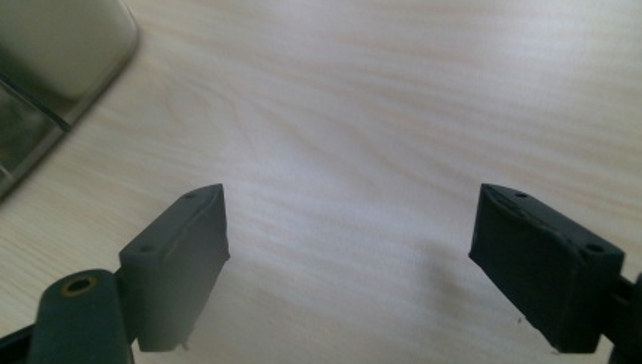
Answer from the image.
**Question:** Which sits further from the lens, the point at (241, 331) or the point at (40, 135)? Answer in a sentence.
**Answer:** Seen from the camera, of the point at (40, 135) and the point at (241, 331) the further one is the point at (40, 135).

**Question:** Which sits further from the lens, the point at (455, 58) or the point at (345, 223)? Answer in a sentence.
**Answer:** Seen from the camera, of the point at (345, 223) and the point at (455, 58) the further one is the point at (455, 58).

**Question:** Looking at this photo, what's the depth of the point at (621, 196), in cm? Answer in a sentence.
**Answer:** The distance from the camera to the point at (621, 196) is 12.7 cm.

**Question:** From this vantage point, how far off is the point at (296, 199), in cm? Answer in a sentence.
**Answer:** Seen from the camera, the point at (296, 199) lies at a depth of 13.6 cm.

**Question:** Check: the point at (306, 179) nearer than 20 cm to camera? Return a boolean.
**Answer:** True

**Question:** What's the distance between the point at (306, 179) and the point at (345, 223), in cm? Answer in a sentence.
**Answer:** Going straight from the point at (306, 179) to the point at (345, 223) covers 2.5 cm.

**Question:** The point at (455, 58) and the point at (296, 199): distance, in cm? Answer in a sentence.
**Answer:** The segment joining the point at (455, 58) and the point at (296, 199) has a length of 10.7 cm.

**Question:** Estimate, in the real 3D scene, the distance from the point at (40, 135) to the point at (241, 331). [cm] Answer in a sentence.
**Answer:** A straight line from the point at (40, 135) to the point at (241, 331) would be 12.4 cm long.

